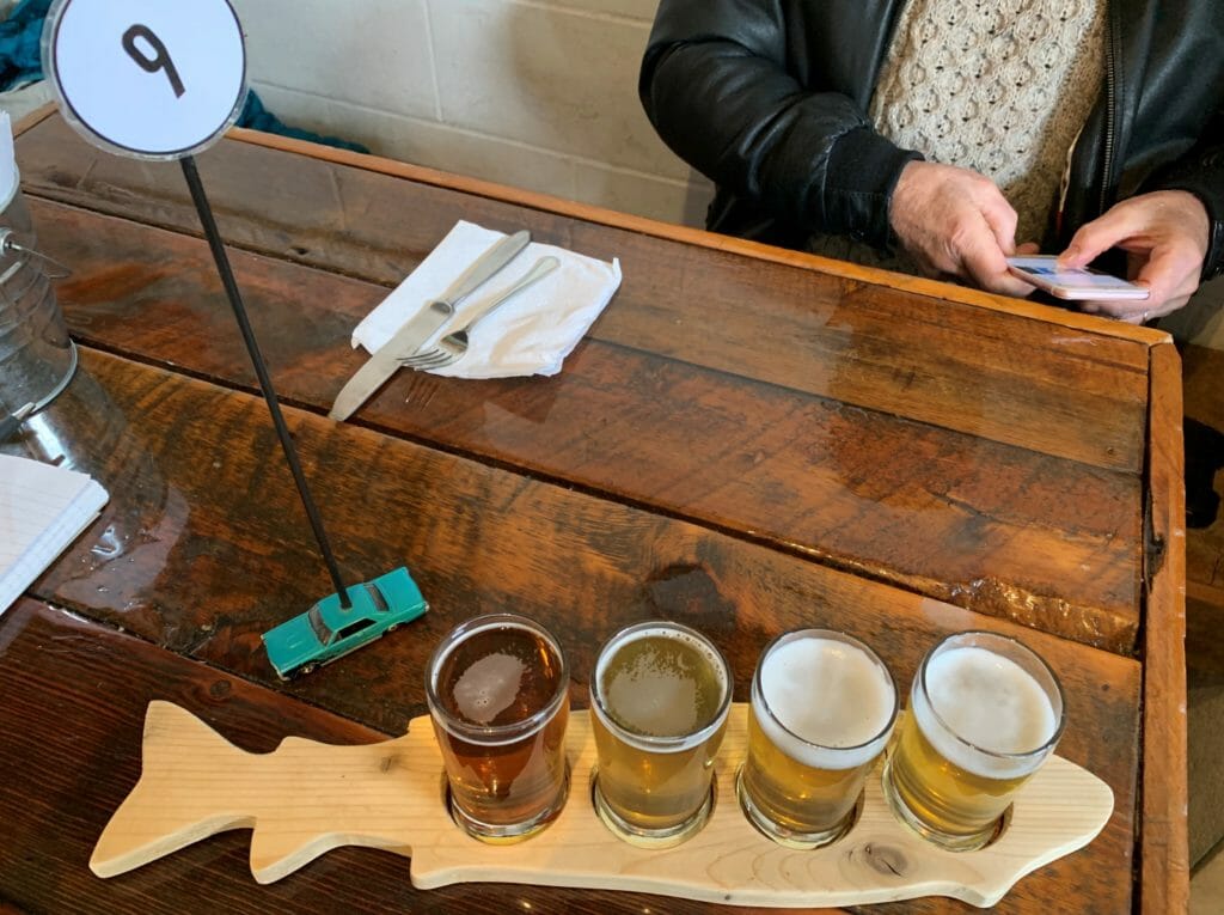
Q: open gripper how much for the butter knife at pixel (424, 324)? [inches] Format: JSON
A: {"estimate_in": 0.7}
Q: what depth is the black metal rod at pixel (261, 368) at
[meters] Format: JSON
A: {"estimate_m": 0.689}
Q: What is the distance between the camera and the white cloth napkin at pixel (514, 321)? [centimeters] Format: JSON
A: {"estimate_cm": 93.9}
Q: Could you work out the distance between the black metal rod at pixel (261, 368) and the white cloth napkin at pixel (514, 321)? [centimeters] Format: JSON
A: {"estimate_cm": 27.7}
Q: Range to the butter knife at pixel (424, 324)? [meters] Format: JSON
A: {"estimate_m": 0.931}
